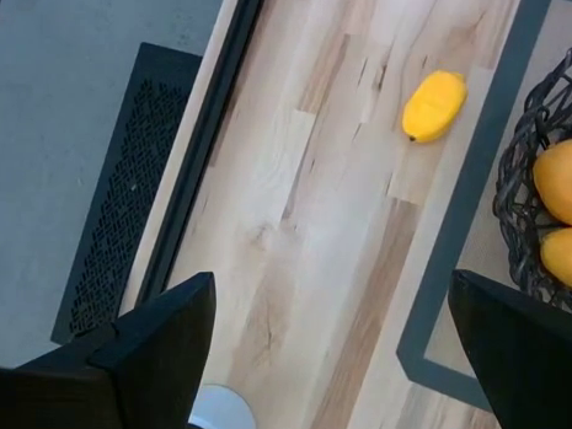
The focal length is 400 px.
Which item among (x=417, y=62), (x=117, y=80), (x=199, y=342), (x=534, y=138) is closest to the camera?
(x=199, y=342)

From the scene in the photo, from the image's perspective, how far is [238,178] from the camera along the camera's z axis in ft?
1.403

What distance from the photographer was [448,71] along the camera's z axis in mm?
357

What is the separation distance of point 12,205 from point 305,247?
1.459 metres

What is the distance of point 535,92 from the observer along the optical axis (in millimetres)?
295

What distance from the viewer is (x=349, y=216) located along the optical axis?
40.3 cm

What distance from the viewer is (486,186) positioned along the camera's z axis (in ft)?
1.246

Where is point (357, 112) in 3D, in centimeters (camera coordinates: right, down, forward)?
(7.3, -10.4, 40.8)

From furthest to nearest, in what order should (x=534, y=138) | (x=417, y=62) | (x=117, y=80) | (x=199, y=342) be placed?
1. (x=117, y=80)
2. (x=417, y=62)
3. (x=534, y=138)
4. (x=199, y=342)

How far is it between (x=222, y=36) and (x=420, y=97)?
8.62 inches

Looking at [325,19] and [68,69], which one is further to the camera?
[68,69]

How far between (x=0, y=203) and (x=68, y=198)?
0.948 feet

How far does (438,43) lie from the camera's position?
39.8 centimetres

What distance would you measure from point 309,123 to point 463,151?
0.156 meters

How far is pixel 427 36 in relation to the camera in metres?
0.400

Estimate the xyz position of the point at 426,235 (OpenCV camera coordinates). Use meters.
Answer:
(0.138, 0.021, 0.388)

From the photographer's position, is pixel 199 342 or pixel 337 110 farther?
pixel 337 110

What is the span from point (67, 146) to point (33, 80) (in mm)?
298

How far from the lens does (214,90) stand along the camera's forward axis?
42.6 cm

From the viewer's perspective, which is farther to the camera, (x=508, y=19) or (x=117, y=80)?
(x=117, y=80)

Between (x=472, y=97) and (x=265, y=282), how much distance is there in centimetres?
27.8

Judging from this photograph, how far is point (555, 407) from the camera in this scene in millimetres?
67

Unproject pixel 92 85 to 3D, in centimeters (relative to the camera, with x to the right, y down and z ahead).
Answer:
(-68.3, -45.7, 142.4)
